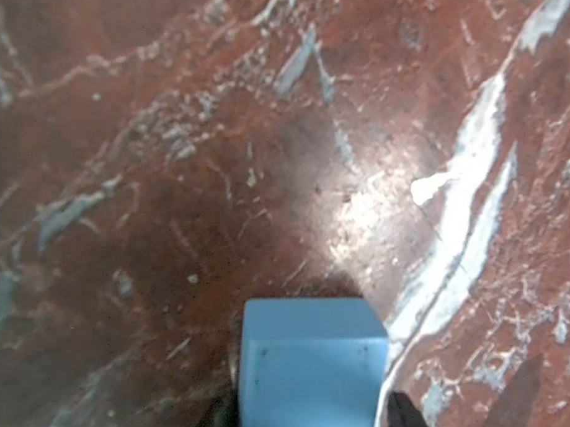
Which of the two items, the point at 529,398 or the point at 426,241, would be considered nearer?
the point at 426,241

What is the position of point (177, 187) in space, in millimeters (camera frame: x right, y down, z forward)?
(-21, -5, 84)

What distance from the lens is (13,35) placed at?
2.80 inches

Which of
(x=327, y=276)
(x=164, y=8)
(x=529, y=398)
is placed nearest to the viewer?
(x=164, y=8)

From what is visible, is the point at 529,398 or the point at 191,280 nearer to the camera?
the point at 191,280

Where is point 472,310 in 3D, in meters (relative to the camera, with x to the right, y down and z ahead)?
(0.048, 0.023, 0.107)

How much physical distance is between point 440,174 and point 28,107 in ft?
0.272

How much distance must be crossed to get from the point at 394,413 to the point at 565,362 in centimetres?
6.5

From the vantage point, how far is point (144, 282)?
89 millimetres

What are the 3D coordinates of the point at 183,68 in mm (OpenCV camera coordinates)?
(-19, -25, 77)

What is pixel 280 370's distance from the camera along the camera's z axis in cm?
8.4

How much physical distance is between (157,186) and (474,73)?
0.070m

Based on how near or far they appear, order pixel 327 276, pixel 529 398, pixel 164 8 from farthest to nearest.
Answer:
1. pixel 529 398
2. pixel 327 276
3. pixel 164 8

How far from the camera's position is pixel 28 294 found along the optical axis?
86mm

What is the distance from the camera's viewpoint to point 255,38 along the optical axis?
7.7cm

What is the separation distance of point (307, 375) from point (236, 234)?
0.030m

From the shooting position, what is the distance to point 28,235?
0.270ft

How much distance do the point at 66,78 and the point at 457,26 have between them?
7.6cm

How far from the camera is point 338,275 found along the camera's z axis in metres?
0.096

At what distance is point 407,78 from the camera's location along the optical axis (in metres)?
0.084

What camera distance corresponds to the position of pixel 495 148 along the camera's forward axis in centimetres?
9.3

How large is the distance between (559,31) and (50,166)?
0.356ft
